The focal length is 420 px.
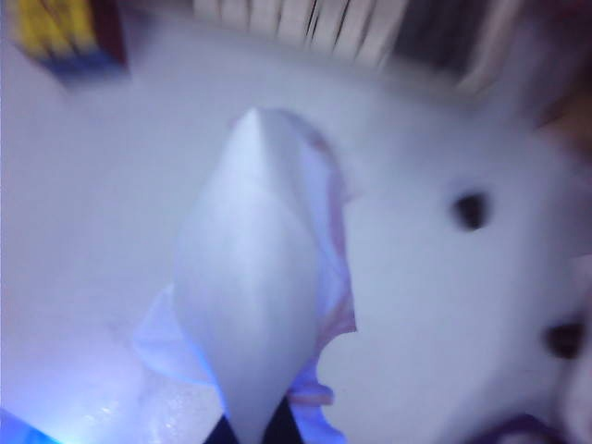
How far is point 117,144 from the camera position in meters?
0.382

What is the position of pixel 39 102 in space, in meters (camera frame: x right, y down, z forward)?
(-0.239, -0.108, 0.385)

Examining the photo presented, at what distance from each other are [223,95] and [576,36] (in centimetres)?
31.2

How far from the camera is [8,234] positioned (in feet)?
1.261

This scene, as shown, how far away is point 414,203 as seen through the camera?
36.9cm

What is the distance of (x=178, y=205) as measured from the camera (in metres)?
0.379

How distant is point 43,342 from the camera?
1.238 ft

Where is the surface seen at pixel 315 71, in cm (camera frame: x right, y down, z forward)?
(1.3, -13.2, 37.4)

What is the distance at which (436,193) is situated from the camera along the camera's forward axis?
36.8 centimetres

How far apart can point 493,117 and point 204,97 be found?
254 mm

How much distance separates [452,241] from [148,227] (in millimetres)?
270

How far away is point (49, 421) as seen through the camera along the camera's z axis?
0.373 m

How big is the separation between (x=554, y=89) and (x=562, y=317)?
19.6 cm

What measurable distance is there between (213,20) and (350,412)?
1.155ft

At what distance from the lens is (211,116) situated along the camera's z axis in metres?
0.378

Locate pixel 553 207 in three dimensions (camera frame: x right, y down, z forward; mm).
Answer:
(217, -11, 364)

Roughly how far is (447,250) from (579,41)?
213 mm

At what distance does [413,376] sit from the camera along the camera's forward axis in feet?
1.195
